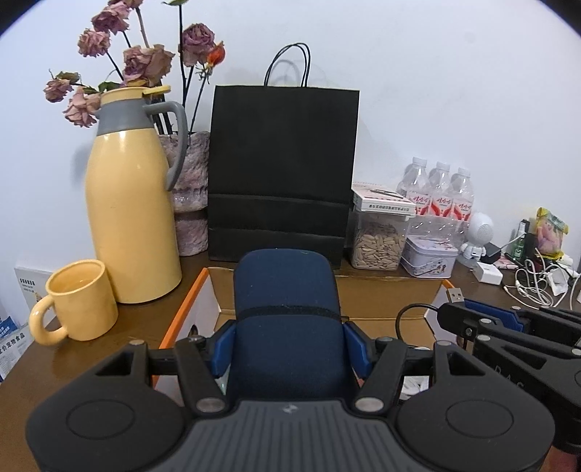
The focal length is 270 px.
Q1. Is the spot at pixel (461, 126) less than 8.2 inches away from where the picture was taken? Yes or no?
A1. No

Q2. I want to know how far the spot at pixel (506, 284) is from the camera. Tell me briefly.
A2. It's 18.9 inches away.

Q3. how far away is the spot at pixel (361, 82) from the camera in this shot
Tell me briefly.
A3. Roughly 18.0 inches from the viewpoint.

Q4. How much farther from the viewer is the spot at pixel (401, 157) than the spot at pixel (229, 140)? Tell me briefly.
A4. by 4.0 inches

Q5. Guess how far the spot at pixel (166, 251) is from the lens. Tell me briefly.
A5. Approximately 14.8 inches.

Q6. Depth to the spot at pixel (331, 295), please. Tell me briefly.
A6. Around 6.2 inches.

